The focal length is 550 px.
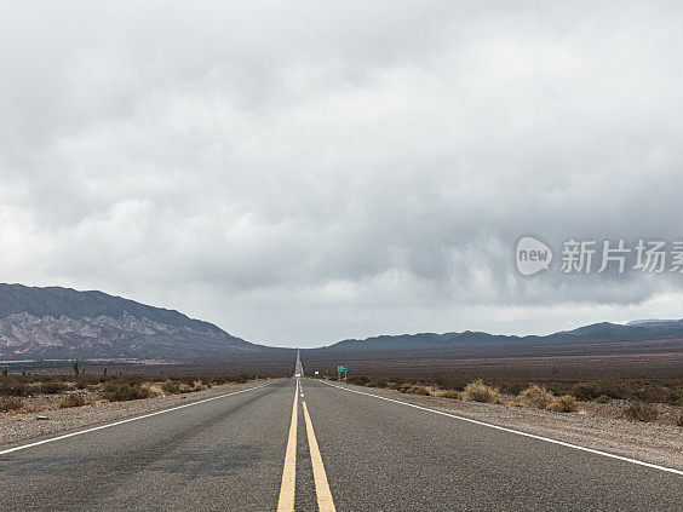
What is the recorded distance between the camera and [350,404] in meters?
20.0

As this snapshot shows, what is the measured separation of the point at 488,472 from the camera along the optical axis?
6.91 metres

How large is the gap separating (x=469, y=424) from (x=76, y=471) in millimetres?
8990

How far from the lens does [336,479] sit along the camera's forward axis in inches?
249

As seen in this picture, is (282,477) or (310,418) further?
(310,418)

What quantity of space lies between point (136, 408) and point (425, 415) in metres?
10.9

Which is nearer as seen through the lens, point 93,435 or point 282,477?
point 282,477

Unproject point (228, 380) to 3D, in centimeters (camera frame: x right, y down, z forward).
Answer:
(-1401, 1538, 6699)

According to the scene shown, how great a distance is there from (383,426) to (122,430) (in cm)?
575

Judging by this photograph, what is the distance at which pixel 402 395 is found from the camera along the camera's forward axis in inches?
1221

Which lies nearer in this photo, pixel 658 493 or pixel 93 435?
pixel 658 493

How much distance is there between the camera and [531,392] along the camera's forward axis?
28565mm

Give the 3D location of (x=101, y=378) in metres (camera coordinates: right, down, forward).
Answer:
(-30.12, 15.34, 66.95)

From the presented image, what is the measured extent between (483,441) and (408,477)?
3850 mm

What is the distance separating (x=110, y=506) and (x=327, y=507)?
2090 millimetres

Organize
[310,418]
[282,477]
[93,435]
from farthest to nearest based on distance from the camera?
[310,418] → [93,435] → [282,477]

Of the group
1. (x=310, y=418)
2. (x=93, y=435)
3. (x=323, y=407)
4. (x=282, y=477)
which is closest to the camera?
(x=282, y=477)

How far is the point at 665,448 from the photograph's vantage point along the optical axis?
1033 centimetres

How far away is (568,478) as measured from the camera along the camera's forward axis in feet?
21.7

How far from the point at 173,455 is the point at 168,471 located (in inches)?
52.6

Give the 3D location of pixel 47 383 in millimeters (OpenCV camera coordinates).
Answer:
(-27565, 11959, 49820)

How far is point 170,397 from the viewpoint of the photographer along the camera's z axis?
95.9 feet

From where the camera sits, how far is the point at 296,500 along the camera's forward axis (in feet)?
17.5
